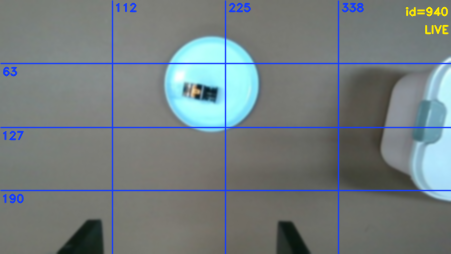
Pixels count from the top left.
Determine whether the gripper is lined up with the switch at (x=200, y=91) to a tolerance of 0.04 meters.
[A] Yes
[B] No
[B] No

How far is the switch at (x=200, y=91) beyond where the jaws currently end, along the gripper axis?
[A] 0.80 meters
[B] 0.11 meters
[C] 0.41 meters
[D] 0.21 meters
[C] 0.41 meters

